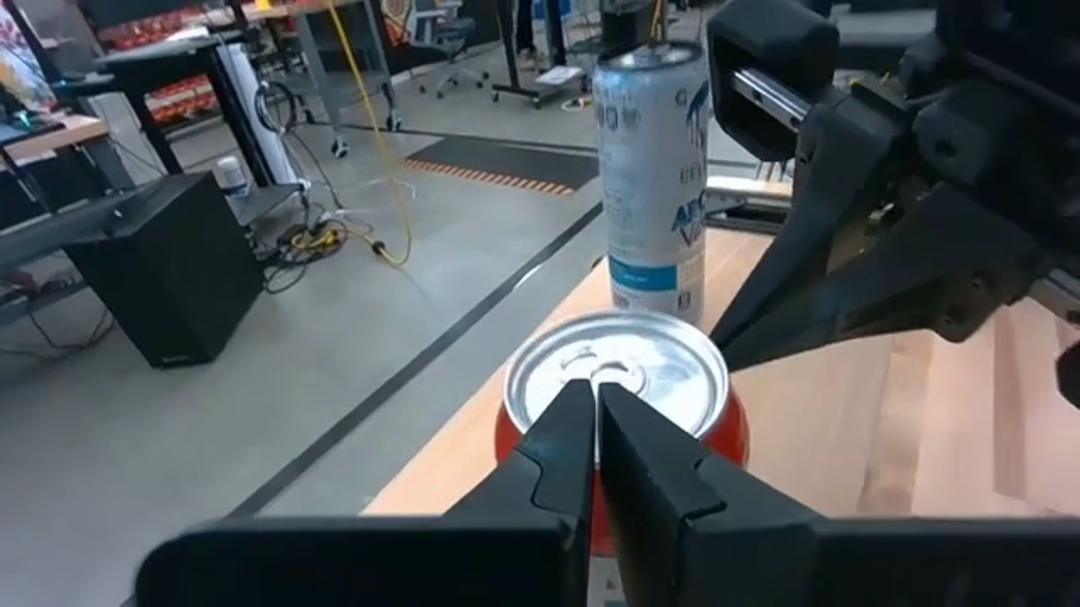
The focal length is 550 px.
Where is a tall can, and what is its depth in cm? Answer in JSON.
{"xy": [650, 83], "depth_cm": 25.0}
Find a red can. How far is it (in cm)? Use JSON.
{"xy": [635, 348], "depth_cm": 13.1}
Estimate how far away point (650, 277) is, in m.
0.31
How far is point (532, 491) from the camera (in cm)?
6.3
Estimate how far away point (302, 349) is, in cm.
207.3
